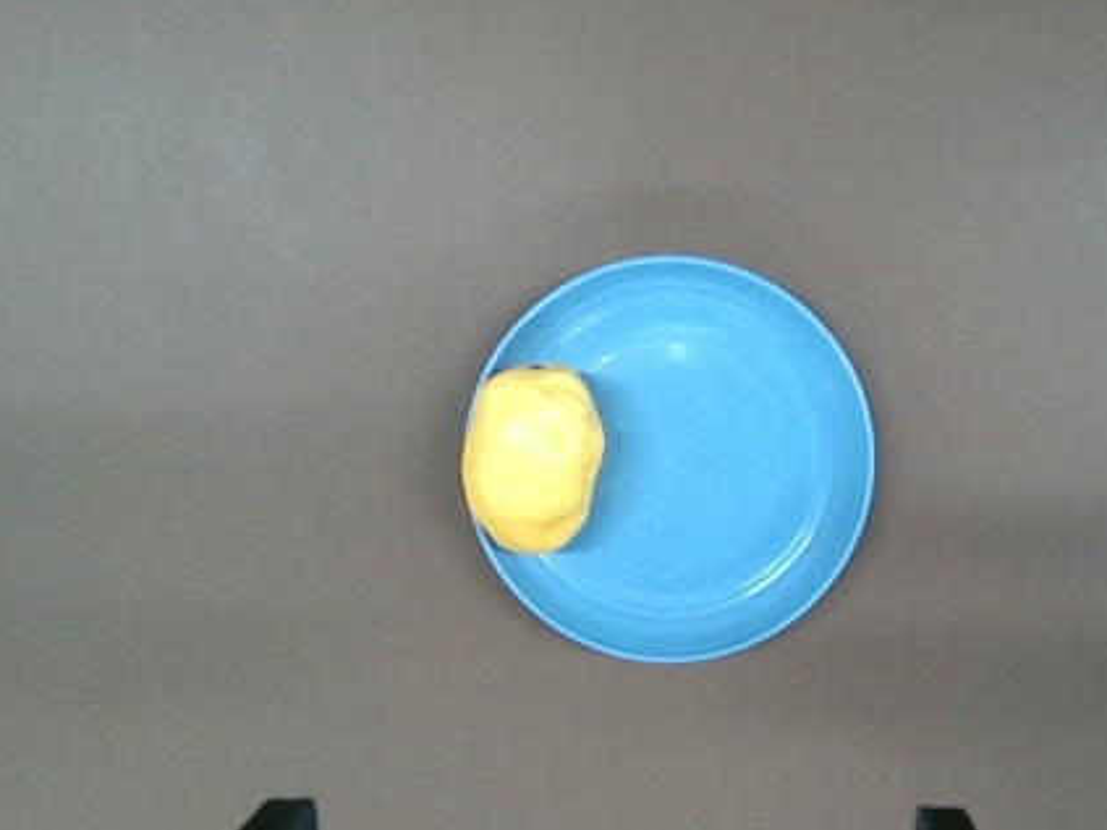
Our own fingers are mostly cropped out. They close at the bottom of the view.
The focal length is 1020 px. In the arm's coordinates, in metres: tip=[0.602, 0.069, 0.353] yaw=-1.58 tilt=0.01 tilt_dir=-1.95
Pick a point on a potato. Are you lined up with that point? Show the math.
Potato: at (535, 459)
Spot straight below the gripper: (659, 495)
Error right in the picture ≈ -0.054 m
Error up in the picture ≈ 0.025 m
Picture right, in the arm's axes = (cos(yaw), sin(yaw)) = (cos(-1.58), sin(-1.58)) = (-0.009, -1.000)
Picture up, in the arm's axes = (-sin(yaw), cos(yaw)) = (1.000, -0.009)
Move = error right · picture right + error up · picture up = -0.054 · (-0.009, -1.000) + 0.025 · (1.000, -0.009) = (0.025, 0.054) m
Goal = tip + move = (0.602, 0.069) + (0.025, 0.054) = (0.627, 0.123) m
Length of the move = √(0.025² + 0.054²) = 0.060 m
Lined up (within 0.02 m)? 0.060 ≥ 0.02, so no
